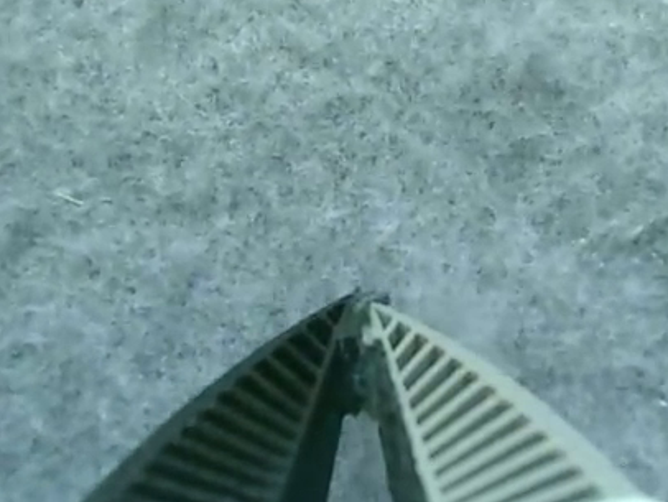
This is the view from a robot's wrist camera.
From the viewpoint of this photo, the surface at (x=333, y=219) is 14.3 cm away.
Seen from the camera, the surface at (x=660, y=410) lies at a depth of 13.2 cm.
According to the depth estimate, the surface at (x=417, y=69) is 14.1 cm from the camera.
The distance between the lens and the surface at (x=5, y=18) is 15.5 cm.
